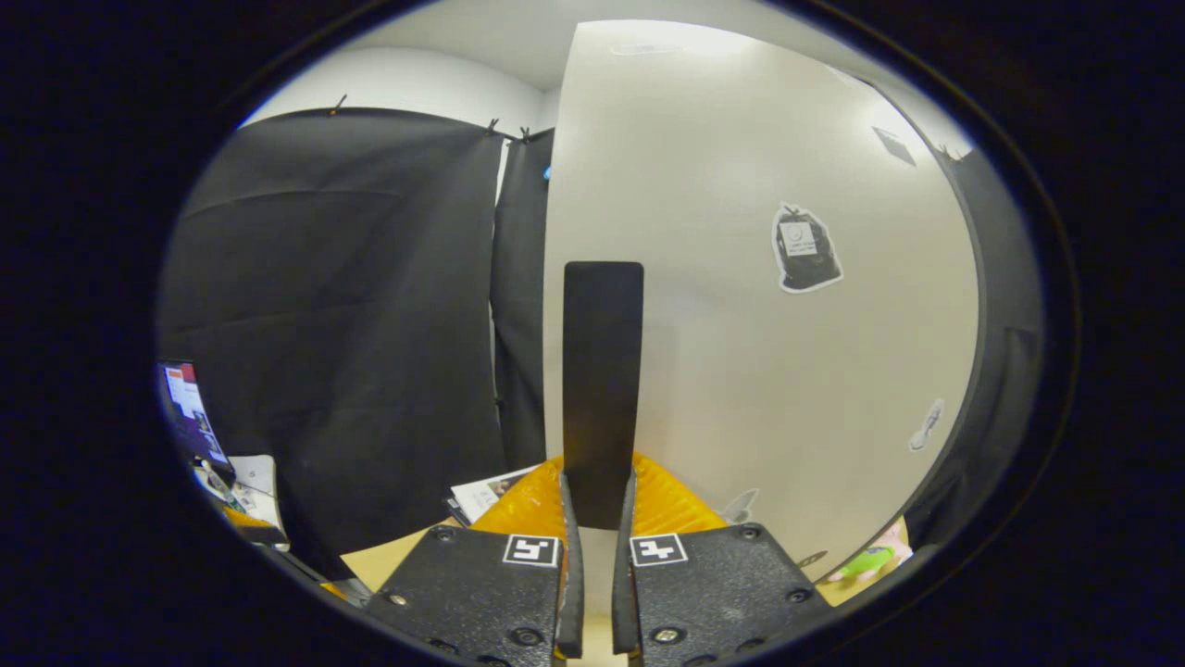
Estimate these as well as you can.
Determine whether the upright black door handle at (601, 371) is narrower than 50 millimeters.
yes
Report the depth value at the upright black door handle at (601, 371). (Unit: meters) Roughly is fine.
0.12 meters or so.
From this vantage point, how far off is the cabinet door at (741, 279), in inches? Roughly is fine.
It's about 5 inches away.
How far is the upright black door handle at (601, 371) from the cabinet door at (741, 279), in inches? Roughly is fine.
Estimated: 3 inches.
